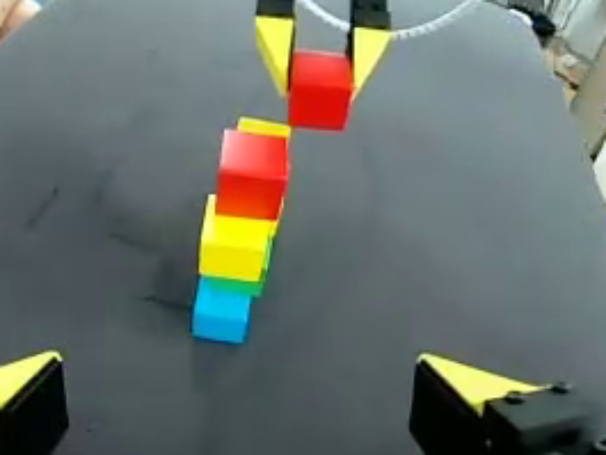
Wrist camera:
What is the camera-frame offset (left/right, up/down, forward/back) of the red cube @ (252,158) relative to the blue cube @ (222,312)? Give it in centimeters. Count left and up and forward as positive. (-1.5, +8.2, -4.3)
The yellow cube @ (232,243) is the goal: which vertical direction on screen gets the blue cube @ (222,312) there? up
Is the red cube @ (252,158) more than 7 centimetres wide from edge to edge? no
